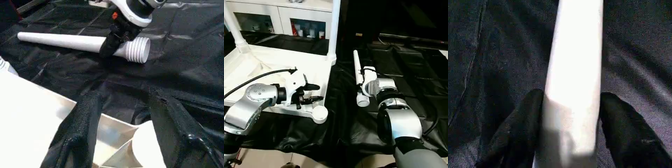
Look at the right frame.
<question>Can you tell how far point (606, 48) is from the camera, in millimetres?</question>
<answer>151mm.</answer>
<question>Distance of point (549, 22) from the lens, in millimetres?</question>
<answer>165mm.</answer>
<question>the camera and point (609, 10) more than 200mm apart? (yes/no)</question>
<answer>No.</answer>
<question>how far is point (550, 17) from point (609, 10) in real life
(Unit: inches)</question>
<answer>2.7in.</answer>
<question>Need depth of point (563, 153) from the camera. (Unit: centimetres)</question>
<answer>7.5cm.</answer>
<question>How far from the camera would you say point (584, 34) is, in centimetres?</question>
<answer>9.7cm.</answer>
